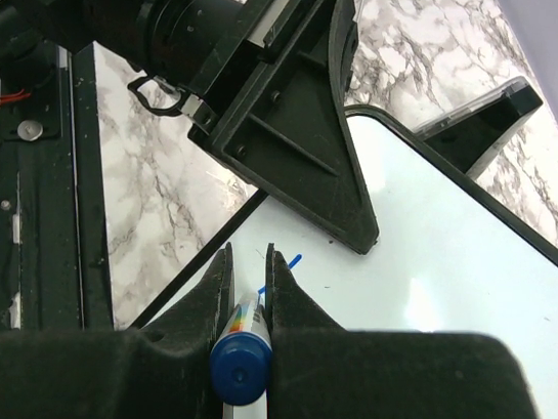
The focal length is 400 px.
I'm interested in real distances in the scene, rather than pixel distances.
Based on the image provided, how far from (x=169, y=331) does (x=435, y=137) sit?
46.7 centimetres

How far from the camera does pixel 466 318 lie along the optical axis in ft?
0.608

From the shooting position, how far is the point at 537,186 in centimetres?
61.6

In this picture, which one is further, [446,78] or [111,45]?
[446,78]

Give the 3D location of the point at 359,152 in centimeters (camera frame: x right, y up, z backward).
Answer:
(4.1, 2.9, -20.4)

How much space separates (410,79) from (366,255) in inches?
20.86

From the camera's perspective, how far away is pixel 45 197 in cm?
48.6

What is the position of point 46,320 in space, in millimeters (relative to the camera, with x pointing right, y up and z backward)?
(-261, -124, -443)

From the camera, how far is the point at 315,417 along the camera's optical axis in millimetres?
30

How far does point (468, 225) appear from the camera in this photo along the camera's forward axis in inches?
7.56

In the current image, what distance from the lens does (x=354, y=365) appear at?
1.27 inches

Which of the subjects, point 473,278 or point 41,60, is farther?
point 41,60

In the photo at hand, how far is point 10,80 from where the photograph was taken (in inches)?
19.54

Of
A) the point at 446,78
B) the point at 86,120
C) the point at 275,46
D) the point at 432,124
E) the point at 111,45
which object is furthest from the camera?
the point at 446,78

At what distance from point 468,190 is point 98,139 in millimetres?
474

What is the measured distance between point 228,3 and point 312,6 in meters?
0.046

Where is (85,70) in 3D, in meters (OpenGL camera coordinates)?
(-0.273, 0.196, -0.555)

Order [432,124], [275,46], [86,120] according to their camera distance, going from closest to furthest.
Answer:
[275,46], [432,124], [86,120]

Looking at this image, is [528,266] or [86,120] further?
[86,120]

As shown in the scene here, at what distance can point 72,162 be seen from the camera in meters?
0.508

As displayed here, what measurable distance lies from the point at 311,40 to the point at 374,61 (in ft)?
1.631

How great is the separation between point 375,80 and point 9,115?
519mm

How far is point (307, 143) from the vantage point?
0.188 meters
